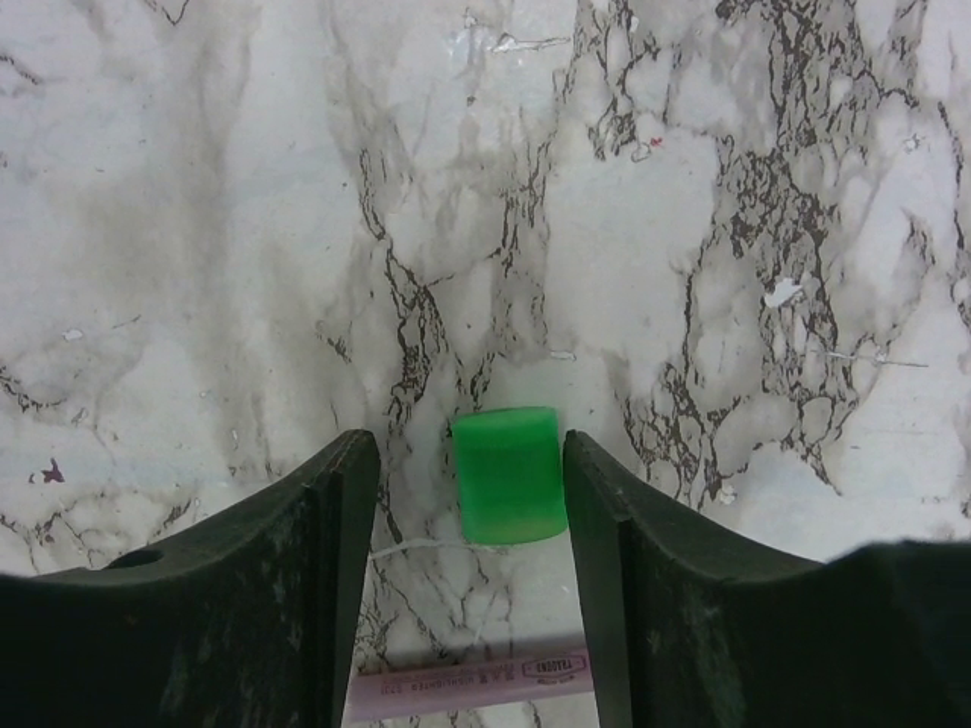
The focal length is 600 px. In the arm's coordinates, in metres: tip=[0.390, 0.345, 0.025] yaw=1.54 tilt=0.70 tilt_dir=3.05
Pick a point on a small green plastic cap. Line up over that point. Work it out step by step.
Small green plastic cap: at (507, 448)
Going straight down, the gripper lands at: (466, 446)
Gap right in the picture ≈ 0.010 m
Gap up in the picture ≈ 0.001 m
Picture right, in the arm's axes = (cos(yaw), sin(yaw)) = (cos(1.54), sin(1.54)) = (0.031, 1.000)
Picture up, in the arm's axes = (-sin(yaw), cos(yaw)) = (-1.000, 0.031)
Move = gap right × picture right + gap up × picture up = 0.010 × (0.031, 1.000) + 0.001 × (-1.000, 0.031) = (-0.001, 0.010) m
Target = tip + move = (0.390, 0.345) + (-0.001, 0.010) = (0.389, 0.355) m
Length of the move = √((-0.001)² + 0.010²) = 0.010 m
Lined up before the move (within 0.02 m)? 0.010 < 0.02, so yes
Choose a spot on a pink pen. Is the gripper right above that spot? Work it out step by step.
Pink pen: at (504, 681)
Going straight down, the gripper lands at: (466, 446)
Gap right in the picture ≈ 0.009 m
Gap up in the picture ≈ -0.068 m
Picture right, in the arm's axes = (cos(yaw), sin(yaw)) = (cos(1.54), sin(1.54)) = (0.031, 1.000)
Picture up, in the arm's axes = (-sin(yaw), cos(yaw)) = (-1.000, 0.031)
Move = gap right × picture right + gap up × picture up = 0.009 × (0.031, 1.000) + (-0.068) × (-1.000, 0.031) = (0.068, 0.007) m
Target = tip + move = (0.390, 0.345) + (0.068, 0.007) = (0.458, 0.352) m
Length of the move = √(0.068² + 0.007²) = 0.068 m
Lined up (within 0.02 m)? 0.068 ≥ 0.02, so no
